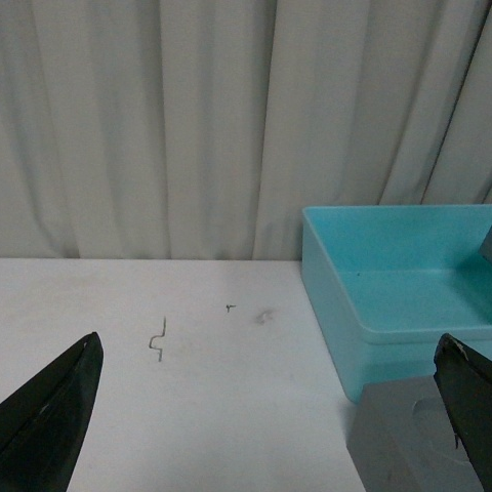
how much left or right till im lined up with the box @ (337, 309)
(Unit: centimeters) right: 10.5
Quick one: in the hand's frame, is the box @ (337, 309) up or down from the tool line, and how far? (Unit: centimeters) down: 18.1
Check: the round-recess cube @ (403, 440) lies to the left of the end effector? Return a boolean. false
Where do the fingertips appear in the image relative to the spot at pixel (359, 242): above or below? below
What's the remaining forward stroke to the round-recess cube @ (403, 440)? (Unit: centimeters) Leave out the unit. 9.4
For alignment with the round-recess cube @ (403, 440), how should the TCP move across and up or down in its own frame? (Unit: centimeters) right: 11.2, down: 17.5
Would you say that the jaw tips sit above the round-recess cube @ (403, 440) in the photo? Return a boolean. true
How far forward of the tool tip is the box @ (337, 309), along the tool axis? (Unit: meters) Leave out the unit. 0.244
